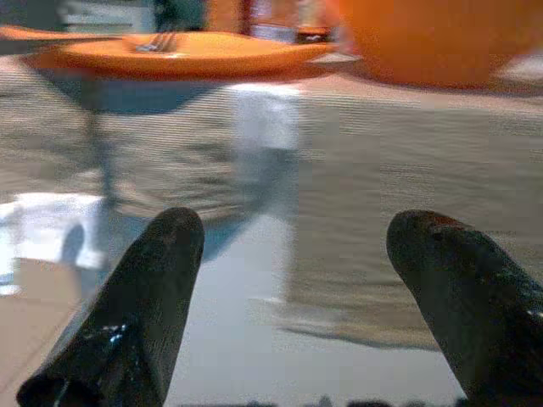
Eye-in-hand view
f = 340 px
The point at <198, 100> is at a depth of 18.7cm.
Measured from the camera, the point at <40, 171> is 22.8cm away.
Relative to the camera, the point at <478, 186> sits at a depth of 18.3cm.
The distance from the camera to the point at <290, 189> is 20.8cm.
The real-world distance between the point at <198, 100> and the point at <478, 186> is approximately 15.8cm.
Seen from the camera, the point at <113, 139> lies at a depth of 20.7cm.
